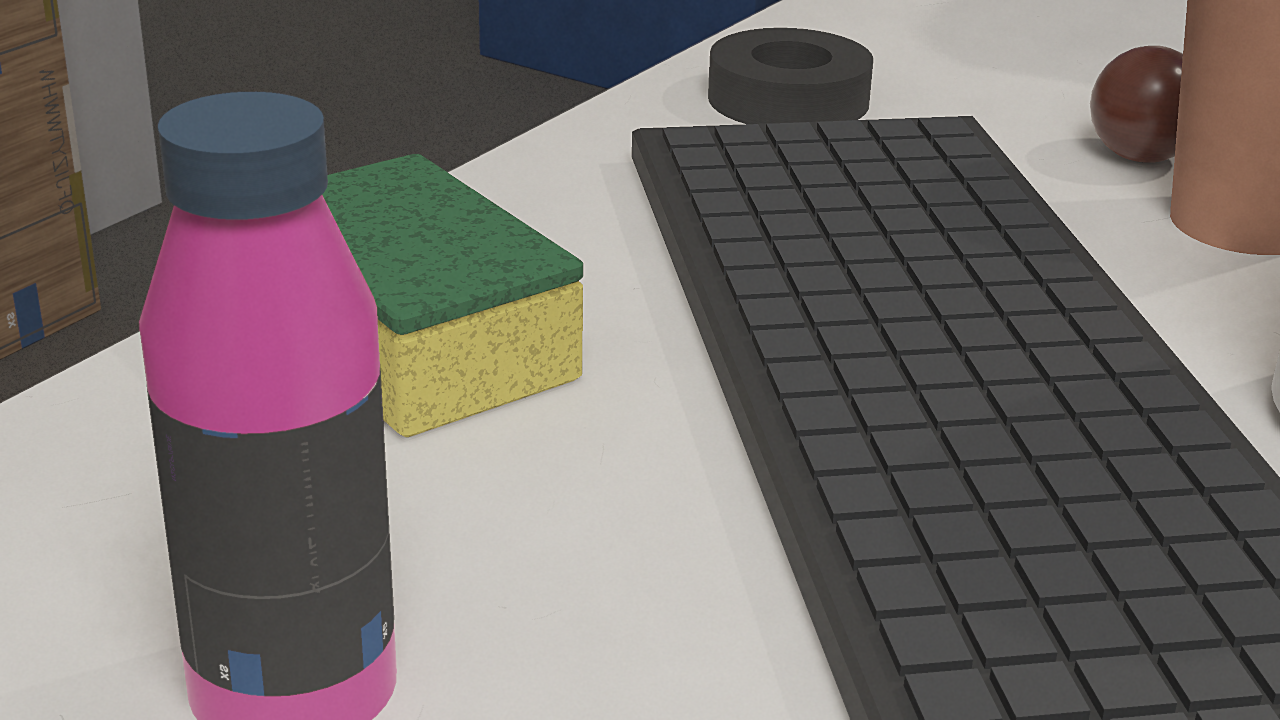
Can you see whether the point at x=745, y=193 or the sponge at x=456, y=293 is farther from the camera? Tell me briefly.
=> Probably the point at x=745, y=193.
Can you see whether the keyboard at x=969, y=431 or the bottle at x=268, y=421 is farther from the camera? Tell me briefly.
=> Probably the keyboard.
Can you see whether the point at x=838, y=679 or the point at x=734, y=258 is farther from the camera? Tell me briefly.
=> Probably the point at x=734, y=258.
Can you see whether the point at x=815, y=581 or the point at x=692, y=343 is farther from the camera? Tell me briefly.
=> Probably the point at x=692, y=343.
